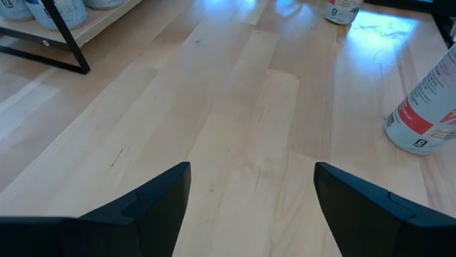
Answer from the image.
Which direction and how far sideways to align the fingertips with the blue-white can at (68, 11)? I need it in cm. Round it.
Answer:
20 cm to the left
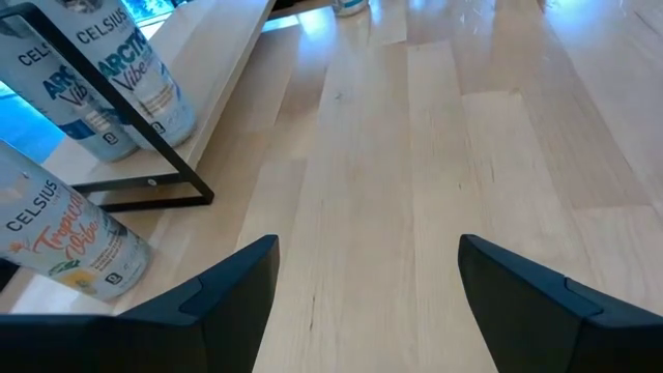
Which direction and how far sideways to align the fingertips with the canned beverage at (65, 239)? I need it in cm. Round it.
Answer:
19 cm to the left
